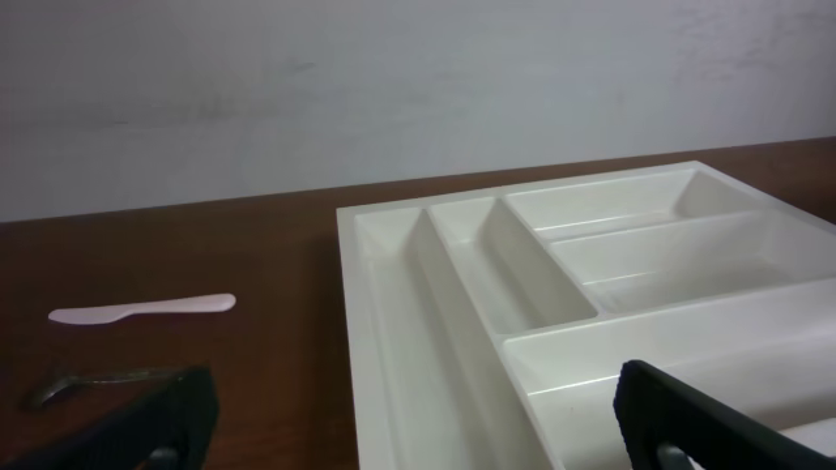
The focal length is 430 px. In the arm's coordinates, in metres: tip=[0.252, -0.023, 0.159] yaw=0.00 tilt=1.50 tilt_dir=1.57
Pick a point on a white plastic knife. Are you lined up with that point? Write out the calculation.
White plastic knife: pixel (145, 310)
Spot straight below the gripper: below the picture
Gap right in the picture ≈ -0.259 m
Gap up in the picture ≈ 0.236 m
Picture right, in the arm's axes = (cos(yaw), sin(yaw)) = (cos(0.00), sin(0.00)) = (1.000, 0.000)
Picture up, in the arm's axes = (-sin(yaw), cos(yaw)) = (0.000, 1.000)
Move = gap right × picture right + gap up × picture up = -0.259 × (1.000, 0.000) + 0.236 × (0.000, 1.000) = (-0.259, 0.236) m
New position = tip + move = (0.252, -0.023) + (-0.259, 0.236) = (-0.007, 0.213) m
Length of the move = √((-0.259)² + 0.236²) = 0.350 m
Lined up (within 0.02 m)? 0.350 ≥ 0.02, so no
